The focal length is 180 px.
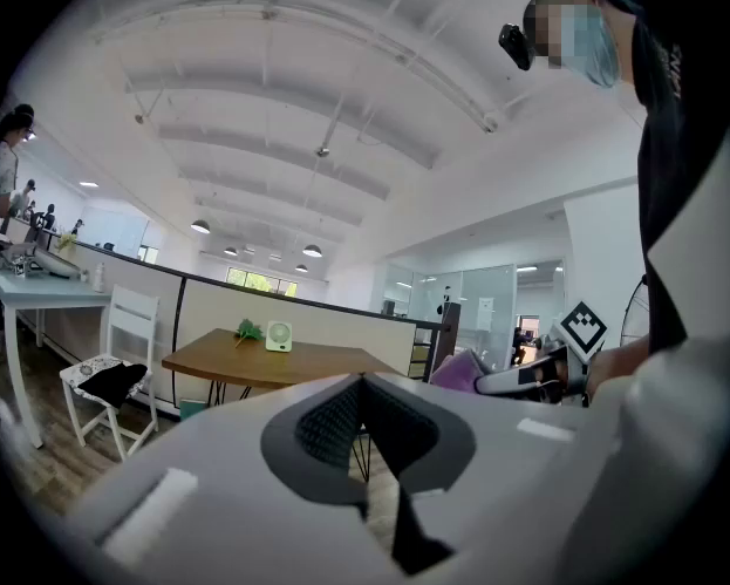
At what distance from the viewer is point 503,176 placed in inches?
57.35

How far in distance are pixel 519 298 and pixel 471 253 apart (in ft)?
4.893

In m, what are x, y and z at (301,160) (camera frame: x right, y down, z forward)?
(-1.317, -2.764, 3.035)

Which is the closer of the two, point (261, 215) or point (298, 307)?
point (298, 307)

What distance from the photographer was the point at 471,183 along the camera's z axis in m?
1.850

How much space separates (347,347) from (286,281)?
5.364 meters

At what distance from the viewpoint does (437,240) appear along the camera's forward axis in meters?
2.520

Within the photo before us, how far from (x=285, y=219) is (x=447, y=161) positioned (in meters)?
4.777

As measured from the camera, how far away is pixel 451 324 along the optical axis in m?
1.918

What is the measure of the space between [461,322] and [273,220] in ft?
19.710

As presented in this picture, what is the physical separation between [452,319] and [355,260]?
346.8 cm

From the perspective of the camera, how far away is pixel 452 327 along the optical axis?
1913 millimetres

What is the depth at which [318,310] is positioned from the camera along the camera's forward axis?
1184 mm

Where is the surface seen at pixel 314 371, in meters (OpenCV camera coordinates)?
(-0.213, 0.335, 0.701)

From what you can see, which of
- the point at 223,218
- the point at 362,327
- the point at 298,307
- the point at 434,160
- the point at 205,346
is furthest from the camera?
the point at 223,218

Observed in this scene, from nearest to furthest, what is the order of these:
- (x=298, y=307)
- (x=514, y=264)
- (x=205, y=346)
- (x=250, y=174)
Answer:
(x=205, y=346)
(x=298, y=307)
(x=514, y=264)
(x=250, y=174)

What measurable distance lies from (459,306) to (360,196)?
137.65 inches

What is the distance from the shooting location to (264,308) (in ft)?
3.368

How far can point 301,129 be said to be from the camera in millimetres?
2329

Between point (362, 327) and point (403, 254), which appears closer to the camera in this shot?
point (362, 327)

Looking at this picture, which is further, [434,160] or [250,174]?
[250,174]

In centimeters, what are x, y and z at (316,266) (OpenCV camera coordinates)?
(-171.3, -91.9, 612.4)

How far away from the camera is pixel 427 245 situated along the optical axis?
276.0 cm
